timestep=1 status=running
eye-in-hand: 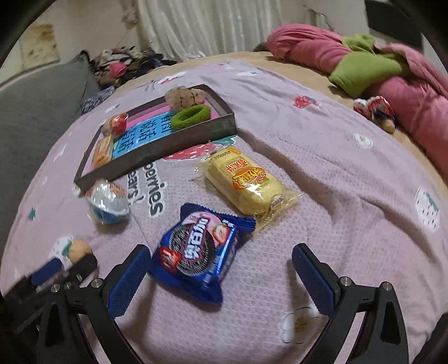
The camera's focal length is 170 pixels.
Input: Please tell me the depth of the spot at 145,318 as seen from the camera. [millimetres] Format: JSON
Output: {"value_mm": 103}
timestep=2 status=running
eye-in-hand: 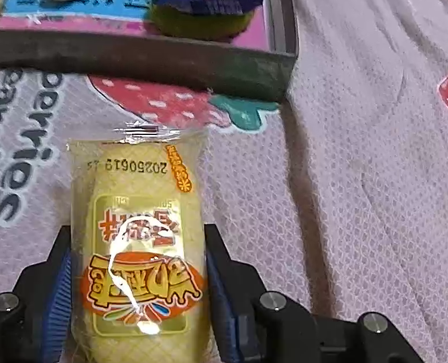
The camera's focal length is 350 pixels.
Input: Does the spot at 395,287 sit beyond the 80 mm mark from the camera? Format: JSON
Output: {"value": true}
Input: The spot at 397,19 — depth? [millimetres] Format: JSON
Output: {"value_mm": 292}
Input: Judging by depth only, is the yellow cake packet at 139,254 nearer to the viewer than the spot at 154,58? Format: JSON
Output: {"value": true}
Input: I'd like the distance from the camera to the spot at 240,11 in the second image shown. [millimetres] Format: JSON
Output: {"value_mm": 208}
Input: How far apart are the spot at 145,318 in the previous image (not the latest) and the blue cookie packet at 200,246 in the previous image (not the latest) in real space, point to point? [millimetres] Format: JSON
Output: {"value_mm": 81}
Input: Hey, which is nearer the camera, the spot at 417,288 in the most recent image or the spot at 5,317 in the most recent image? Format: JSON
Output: {"value": "spot at 5,317 in the most recent image"}
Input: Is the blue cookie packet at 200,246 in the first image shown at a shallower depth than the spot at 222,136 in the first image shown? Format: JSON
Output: {"value": true}
